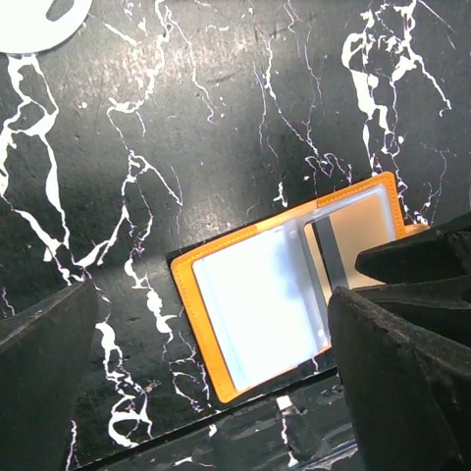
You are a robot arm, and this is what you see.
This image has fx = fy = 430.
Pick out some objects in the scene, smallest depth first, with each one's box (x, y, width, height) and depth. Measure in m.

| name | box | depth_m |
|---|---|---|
| orange and white case | [171, 173, 235, 230] | 0.265 |
| white plastic object | [192, 184, 204, 208] | 0.268 |

